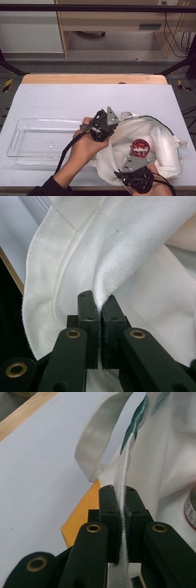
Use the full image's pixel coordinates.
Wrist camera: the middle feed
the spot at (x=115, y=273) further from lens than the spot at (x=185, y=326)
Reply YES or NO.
NO
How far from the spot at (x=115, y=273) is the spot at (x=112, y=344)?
The distance is about 1.5 inches.
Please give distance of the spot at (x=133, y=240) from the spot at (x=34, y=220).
About 5.8 inches, straight-line.
